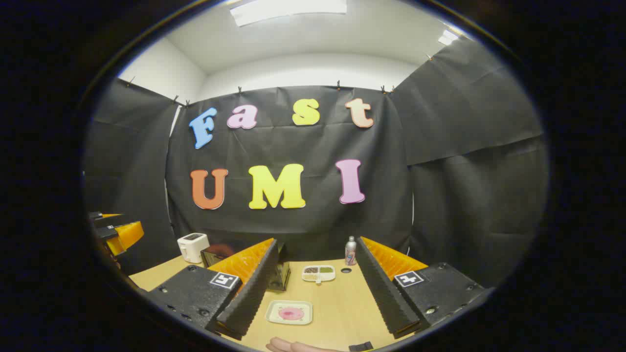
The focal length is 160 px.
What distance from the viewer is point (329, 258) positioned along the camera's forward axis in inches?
35.17

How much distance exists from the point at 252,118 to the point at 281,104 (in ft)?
0.808

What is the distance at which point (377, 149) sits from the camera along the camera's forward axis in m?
0.981

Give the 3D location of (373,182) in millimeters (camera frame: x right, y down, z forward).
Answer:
(378, 24, 968)

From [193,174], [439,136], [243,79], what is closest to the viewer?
[439,136]

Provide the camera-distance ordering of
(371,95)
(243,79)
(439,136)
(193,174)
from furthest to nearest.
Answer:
(243,79) > (371,95) > (193,174) > (439,136)

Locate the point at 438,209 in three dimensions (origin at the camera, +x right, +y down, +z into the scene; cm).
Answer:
(69.0, 19.4, 66.3)

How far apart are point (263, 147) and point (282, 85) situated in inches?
27.31

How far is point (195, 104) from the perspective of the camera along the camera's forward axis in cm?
98.4

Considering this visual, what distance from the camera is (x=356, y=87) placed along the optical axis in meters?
1.078

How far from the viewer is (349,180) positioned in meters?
0.948

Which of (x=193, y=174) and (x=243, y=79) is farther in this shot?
(x=243, y=79)

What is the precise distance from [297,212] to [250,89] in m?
1.177

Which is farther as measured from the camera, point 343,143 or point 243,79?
point 243,79

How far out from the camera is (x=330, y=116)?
102.0 cm

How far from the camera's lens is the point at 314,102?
1026mm

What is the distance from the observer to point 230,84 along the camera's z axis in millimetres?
1349

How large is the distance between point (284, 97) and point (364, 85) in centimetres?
69.4

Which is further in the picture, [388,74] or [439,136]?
[388,74]

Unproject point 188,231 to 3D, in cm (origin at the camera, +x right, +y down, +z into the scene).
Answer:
(-101.8, 47.6, 89.0)

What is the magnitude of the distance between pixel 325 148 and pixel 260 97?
27.44 inches

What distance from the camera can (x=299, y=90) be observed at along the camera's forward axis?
1.037 m

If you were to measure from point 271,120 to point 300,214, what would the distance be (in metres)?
0.747
